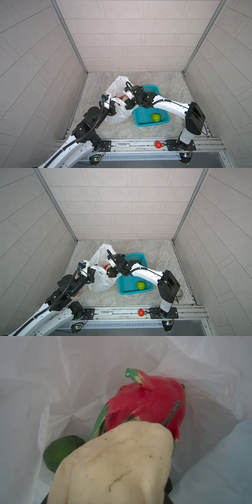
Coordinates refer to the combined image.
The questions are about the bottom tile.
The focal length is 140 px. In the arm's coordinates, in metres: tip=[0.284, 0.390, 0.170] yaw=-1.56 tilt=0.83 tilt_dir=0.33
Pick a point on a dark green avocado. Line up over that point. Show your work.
Dark green avocado: pixel (59, 452)
Where the gripper would land: (108, 487)
Gap right in the image ≈ -0.128 m
Gap up in the image ≈ 0.025 m
Image right, in the arm's axes = (cos(yaw), sin(yaw)) = (cos(-1.56), sin(-1.56)) = (0.011, -1.000)
Image up, in the arm's axes = (-sin(yaw), cos(yaw)) = (1.000, 0.011)
Move = gap right × image right + gap up × image up = -0.128 × (0.011, -1.000) + 0.025 × (1.000, 0.011) = (0.024, 0.128) m
Target = tip + move = (0.284, 0.390) + (0.024, 0.128) = (0.308, 0.518) m
Distance to move = √(0.024² + 0.128²) = 0.130 m
Lined up already (within 0.02 m)? 0.130 ≥ 0.02, so no
